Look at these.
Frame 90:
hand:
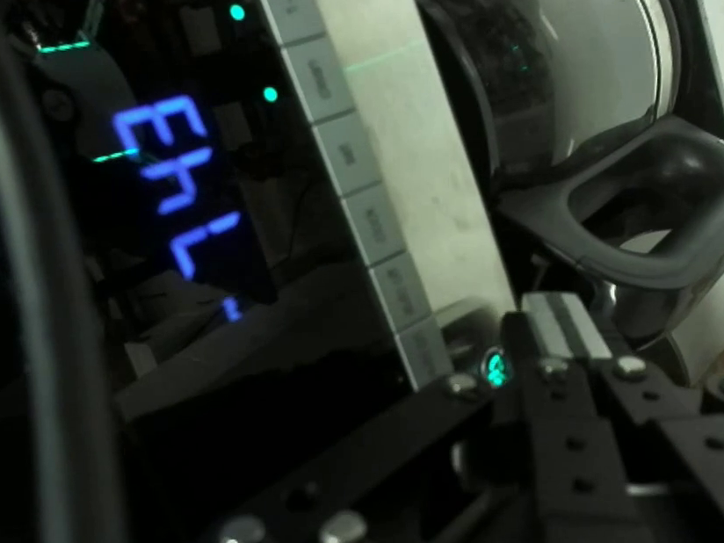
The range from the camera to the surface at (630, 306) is 18.9 cm.
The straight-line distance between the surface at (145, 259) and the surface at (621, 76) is 20.5 cm.
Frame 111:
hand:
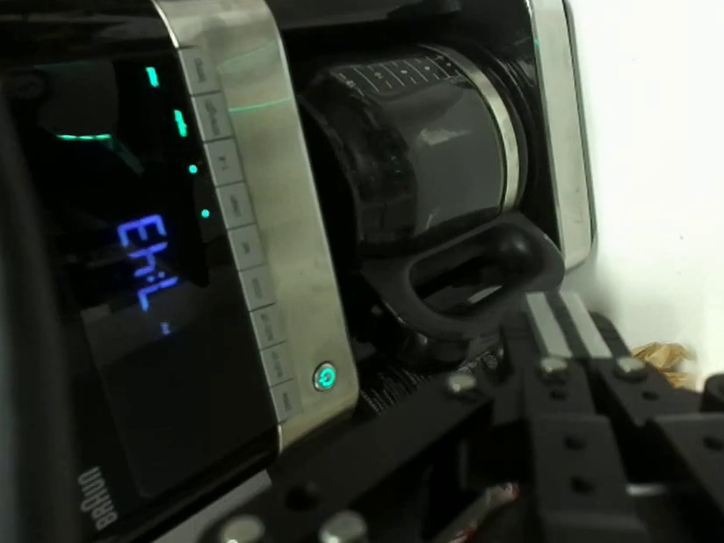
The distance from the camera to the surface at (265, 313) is 25.4 cm.
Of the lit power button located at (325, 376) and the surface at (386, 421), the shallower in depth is the surface at (386, 421).
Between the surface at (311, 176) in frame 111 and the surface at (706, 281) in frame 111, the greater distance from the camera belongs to the surface at (706, 281) in frame 111.
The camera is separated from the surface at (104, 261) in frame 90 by 11.4 cm.
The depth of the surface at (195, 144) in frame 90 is 12.3 cm.
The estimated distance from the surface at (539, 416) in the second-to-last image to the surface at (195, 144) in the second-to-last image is 7.8 cm.
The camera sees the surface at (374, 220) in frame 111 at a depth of 32.0 cm.
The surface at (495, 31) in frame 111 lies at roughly 39.3 cm from the camera.
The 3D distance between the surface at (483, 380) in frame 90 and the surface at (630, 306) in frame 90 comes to 8.9 cm.
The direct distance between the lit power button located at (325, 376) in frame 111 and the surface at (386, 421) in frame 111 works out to 16.4 cm.
